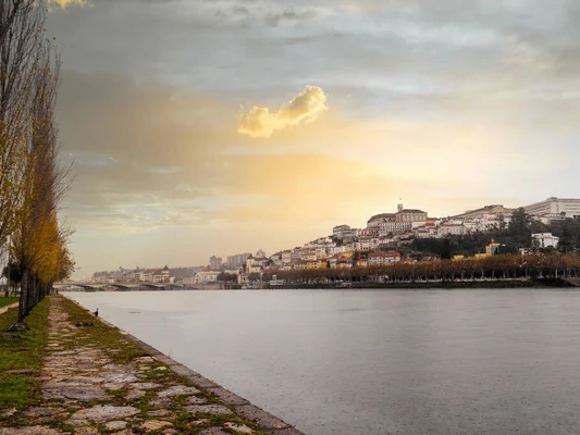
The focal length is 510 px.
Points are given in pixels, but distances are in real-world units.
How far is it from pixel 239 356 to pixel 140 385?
12509 millimetres

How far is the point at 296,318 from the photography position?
50808 mm

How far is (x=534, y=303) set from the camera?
224 ft

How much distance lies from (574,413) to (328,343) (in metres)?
16.4

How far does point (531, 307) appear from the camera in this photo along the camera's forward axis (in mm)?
61162

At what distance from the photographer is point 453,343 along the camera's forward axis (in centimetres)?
2727

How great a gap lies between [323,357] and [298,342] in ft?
21.6

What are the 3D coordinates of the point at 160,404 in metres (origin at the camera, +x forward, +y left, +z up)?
(9.22, 2.32, -3.35)

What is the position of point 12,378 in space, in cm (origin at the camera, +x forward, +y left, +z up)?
(1120, 602, -351)

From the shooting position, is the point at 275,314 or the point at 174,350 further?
the point at 275,314

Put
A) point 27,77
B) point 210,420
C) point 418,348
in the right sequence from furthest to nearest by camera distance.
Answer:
point 418,348
point 27,77
point 210,420

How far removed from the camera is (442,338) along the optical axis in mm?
29585

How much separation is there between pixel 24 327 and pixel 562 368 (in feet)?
71.9

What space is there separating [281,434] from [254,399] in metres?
6.55

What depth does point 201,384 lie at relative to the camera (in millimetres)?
11328

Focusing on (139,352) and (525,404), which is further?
(139,352)

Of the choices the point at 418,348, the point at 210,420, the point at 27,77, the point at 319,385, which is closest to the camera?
the point at 210,420

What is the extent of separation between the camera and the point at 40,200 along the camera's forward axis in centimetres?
2217

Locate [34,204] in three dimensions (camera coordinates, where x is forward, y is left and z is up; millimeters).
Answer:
(21989, 10895, 533)

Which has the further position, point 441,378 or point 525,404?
point 441,378

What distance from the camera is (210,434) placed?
23.9 feet

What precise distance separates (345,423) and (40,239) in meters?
18.0

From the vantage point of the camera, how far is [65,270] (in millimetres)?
79727
